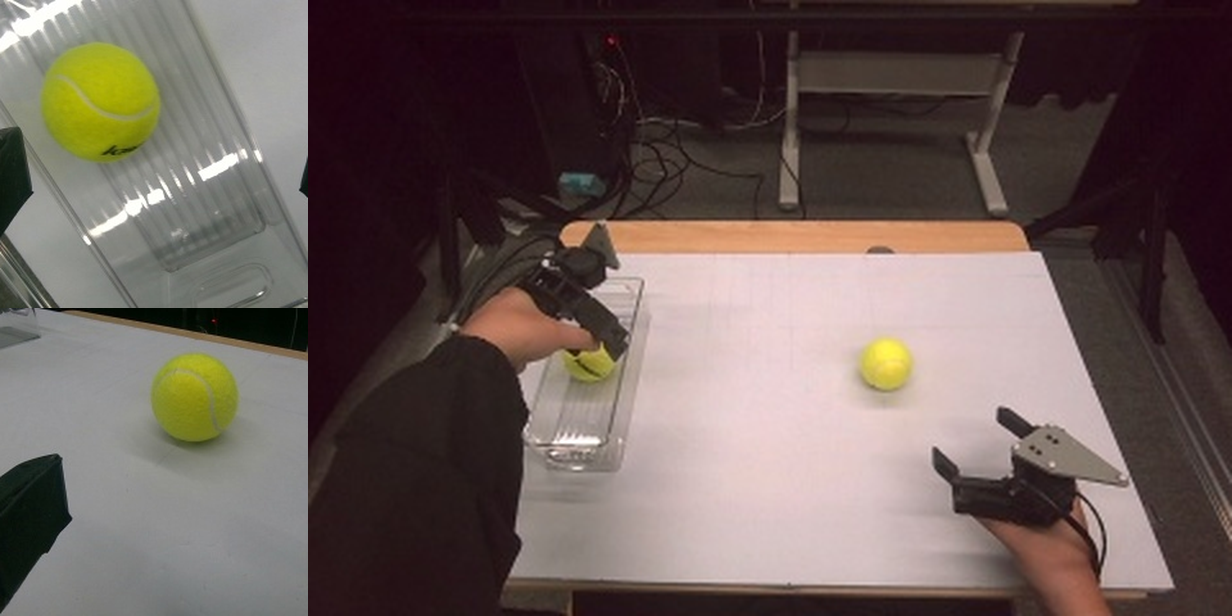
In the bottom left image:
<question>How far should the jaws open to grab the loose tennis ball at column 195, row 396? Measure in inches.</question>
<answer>2.5</answer>
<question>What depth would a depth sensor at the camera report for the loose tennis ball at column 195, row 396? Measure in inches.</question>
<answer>7.7</answer>
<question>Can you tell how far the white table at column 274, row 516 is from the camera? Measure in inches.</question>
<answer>7.0</answer>
